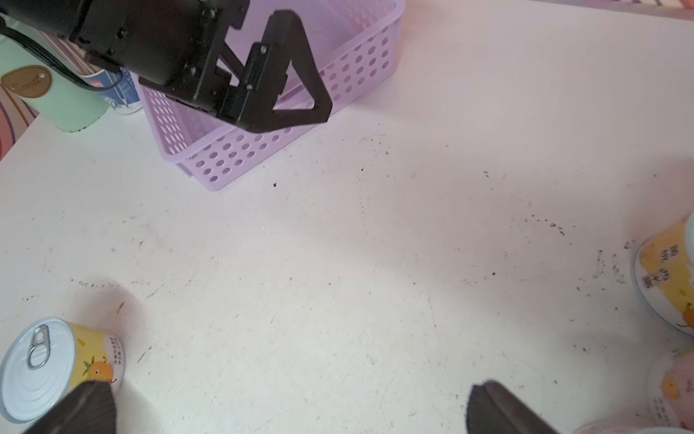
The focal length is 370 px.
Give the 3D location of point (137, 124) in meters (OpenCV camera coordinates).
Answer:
(-0.277, -0.113, 0.443)

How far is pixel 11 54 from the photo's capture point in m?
0.35

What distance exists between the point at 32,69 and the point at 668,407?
628 millimetres

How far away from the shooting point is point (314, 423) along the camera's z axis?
0.29m

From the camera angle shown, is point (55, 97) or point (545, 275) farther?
point (55, 97)

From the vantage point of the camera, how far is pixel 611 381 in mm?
280

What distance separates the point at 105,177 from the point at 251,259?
234mm

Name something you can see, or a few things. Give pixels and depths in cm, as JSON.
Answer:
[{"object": "basket", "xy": [260, 151], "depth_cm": 37.3}, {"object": "table", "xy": [358, 292], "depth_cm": 32.3}]

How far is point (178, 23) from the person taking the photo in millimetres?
198

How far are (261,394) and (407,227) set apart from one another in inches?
7.11

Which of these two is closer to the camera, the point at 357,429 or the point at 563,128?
the point at 357,429

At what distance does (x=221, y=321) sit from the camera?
328 mm

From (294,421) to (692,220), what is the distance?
29.2 centimetres

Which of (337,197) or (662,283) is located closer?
(662,283)

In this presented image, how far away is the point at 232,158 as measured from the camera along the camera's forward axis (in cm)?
35.6

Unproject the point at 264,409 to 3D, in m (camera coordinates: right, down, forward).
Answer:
(-0.069, 0.143, 0.296)

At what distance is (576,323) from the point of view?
0.30 m

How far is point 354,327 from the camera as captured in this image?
1.023 feet
